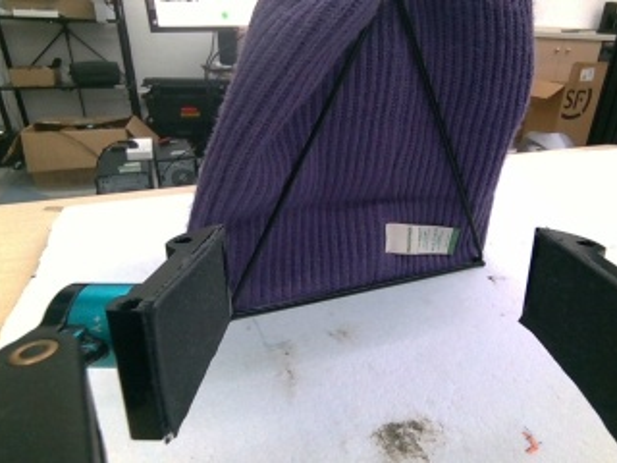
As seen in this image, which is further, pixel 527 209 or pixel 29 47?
pixel 29 47

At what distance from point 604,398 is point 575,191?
466 mm

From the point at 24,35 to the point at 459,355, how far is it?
132.22 inches

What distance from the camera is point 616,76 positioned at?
48.30 inches

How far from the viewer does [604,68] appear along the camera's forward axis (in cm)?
260.2

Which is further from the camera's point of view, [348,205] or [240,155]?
[348,205]

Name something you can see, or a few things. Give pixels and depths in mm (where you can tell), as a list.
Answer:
- small white label (421, 238): 289 mm
- purple knit hat (363, 124): 238 mm
- black wire rack (359, 288)

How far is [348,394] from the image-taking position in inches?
7.95

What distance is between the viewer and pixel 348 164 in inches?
9.90

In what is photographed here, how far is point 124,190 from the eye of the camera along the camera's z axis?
1459 mm

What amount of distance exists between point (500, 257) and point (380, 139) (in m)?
0.15

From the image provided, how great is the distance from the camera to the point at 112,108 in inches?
114.95

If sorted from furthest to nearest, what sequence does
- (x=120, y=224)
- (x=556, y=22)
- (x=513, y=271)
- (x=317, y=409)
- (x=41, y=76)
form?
(x=556, y=22)
(x=41, y=76)
(x=120, y=224)
(x=513, y=271)
(x=317, y=409)

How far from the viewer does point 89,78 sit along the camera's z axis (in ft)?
8.59

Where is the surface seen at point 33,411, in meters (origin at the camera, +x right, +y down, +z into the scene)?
(-0.032, 0.021, 0.052)

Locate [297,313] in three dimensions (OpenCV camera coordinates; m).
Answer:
(-0.006, 0.051, 0.261)

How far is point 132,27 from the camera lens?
277.5cm

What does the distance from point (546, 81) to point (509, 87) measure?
10.863 ft
